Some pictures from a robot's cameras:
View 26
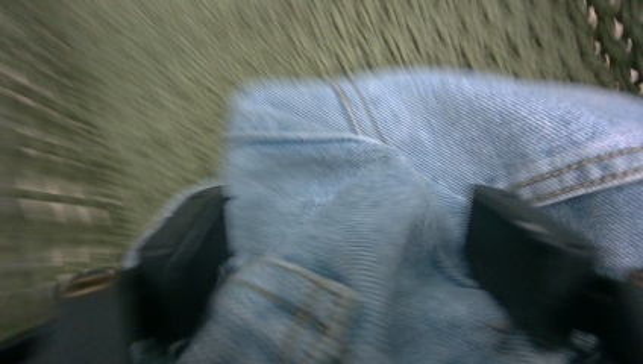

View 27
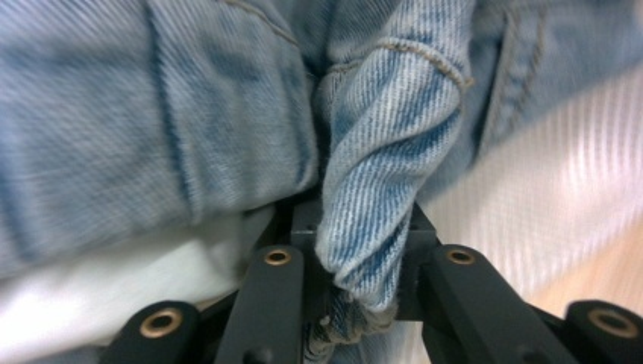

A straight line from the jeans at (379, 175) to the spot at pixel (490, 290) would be 1.2 inches long.
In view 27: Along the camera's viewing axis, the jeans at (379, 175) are 2.7 inches out.
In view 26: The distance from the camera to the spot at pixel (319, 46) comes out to 6.6 inches.
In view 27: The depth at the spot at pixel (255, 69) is 3.4 inches.
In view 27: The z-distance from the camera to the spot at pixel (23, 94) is 2.2 inches.
